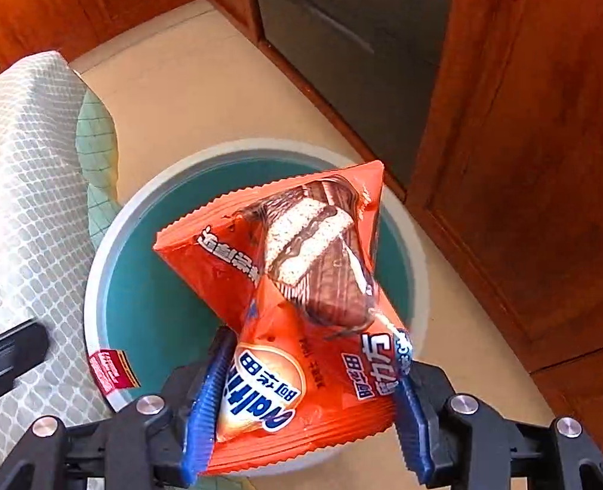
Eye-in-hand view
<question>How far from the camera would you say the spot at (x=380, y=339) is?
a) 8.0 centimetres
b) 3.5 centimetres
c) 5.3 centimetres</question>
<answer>a)</answer>
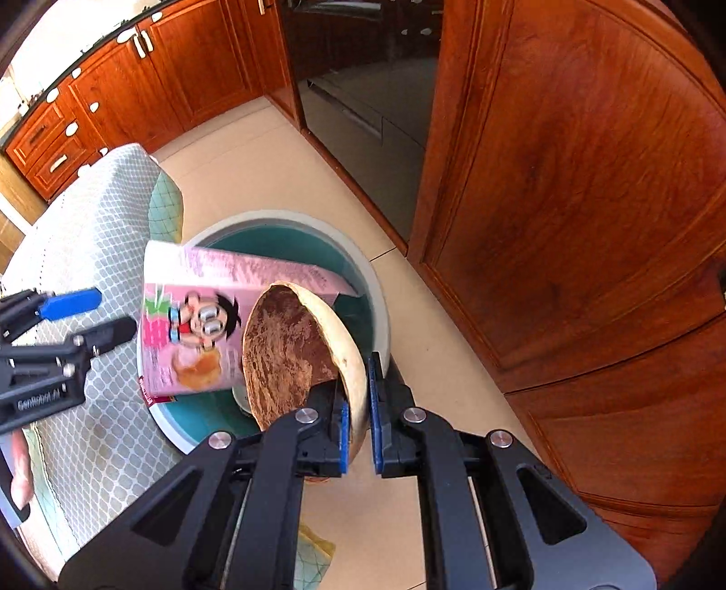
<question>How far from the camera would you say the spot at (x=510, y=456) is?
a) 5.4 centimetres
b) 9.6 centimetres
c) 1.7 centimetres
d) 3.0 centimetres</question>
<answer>a)</answer>
